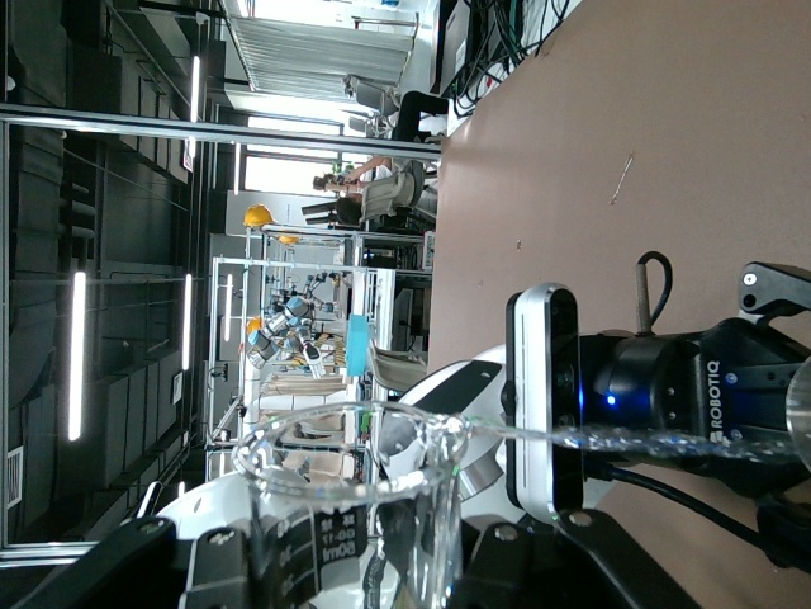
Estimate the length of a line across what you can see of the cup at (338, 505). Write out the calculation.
Actual size ≈ 4.6 cm
Endpoints: (252, 505), (459, 505)
Size in the image = 459 - 252 = 207 px
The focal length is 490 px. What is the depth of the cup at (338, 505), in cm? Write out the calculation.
Distance = focal length · actual size / size in the image = 490 · 4.6 / 207 = 10.9 cm
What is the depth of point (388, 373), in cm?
195.3
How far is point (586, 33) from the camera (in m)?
0.63
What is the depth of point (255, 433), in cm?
13.0
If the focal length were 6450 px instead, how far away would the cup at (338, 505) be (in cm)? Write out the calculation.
Distance = focal length · actual size / size in the image = 6450 · 4.6 / 207 = 143.3 cm
